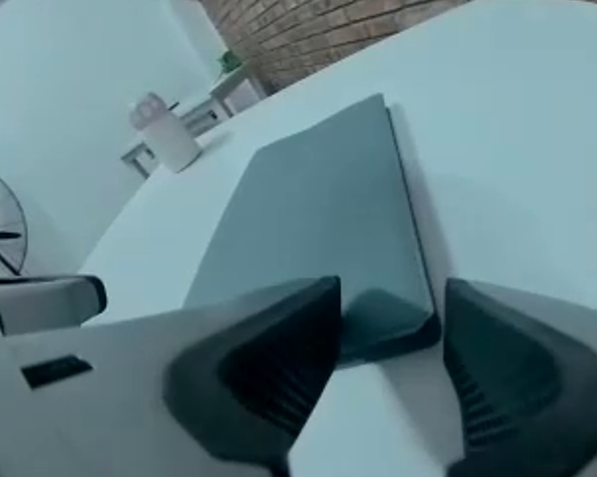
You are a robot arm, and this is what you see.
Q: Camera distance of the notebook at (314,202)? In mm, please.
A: 168mm
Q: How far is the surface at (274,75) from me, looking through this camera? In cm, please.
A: 156.1cm
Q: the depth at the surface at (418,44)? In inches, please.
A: 12.8in
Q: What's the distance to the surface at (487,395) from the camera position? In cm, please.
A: 8.1cm
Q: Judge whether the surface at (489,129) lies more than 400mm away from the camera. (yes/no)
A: No
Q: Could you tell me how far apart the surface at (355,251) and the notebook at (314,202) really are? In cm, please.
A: 4.4cm
